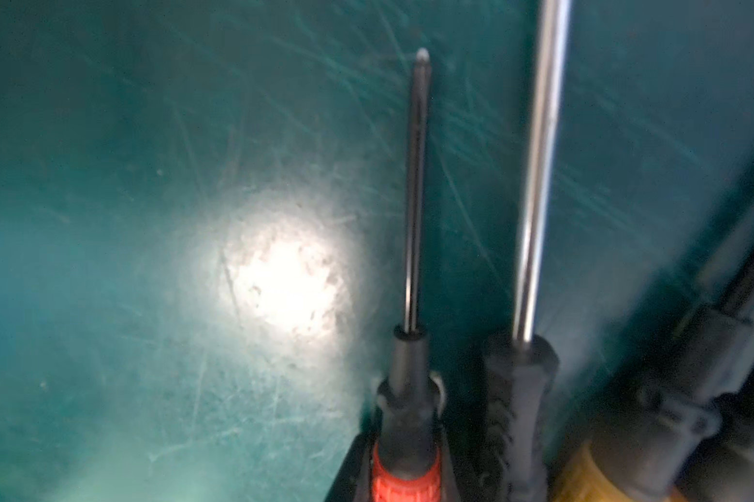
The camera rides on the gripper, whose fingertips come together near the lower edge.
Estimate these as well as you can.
Operator: How far would my fingertips travel in a straight line to get to the orange handle near column 406, row 501 in inches? Leave out the unit.
Robot: 0.7
